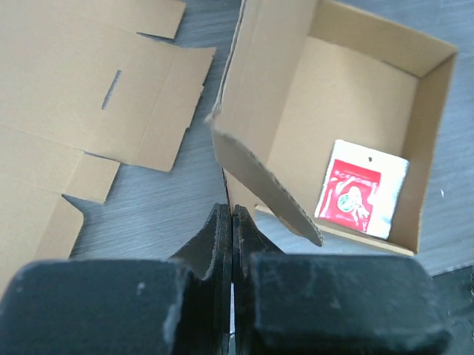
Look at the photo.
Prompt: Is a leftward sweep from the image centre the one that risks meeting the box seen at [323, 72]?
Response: no

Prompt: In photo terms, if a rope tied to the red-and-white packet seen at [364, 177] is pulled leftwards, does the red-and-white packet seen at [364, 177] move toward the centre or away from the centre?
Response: toward the centre

